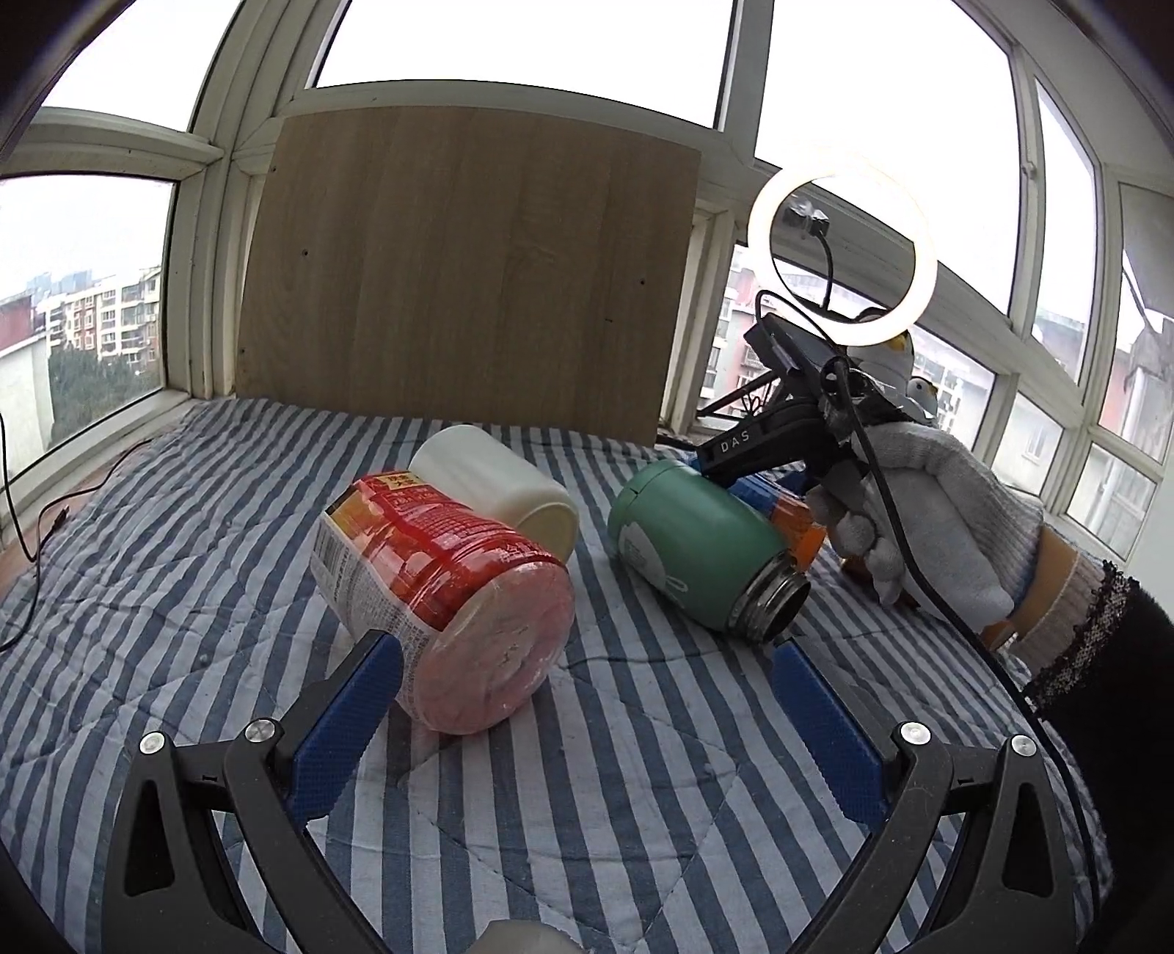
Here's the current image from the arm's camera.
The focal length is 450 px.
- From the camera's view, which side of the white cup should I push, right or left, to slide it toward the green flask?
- Left
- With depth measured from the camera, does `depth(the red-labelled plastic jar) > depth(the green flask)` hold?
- No
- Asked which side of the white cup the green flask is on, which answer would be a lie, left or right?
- Left
